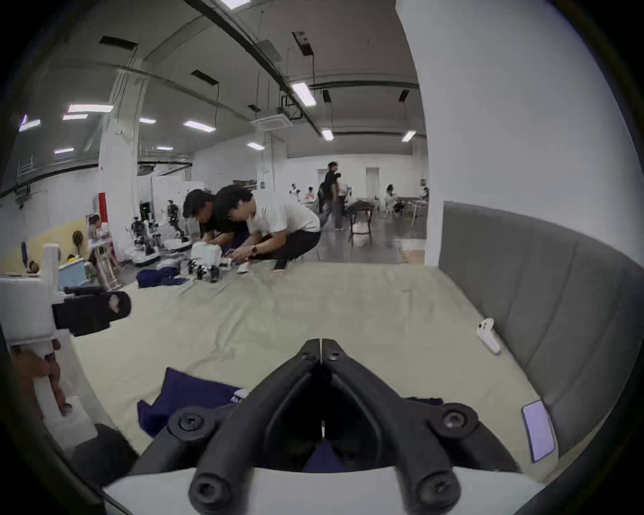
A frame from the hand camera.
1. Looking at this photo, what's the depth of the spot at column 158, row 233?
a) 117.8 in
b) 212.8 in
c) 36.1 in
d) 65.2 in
a)
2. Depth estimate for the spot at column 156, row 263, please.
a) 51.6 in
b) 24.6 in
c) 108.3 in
c)
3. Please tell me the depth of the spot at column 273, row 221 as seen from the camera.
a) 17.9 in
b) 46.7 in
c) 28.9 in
b)
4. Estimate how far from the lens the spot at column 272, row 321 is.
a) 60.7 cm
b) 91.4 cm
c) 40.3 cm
a)
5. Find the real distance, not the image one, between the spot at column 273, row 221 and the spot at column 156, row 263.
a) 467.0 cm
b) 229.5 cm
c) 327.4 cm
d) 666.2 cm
c)
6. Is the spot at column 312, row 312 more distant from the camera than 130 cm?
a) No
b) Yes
a)
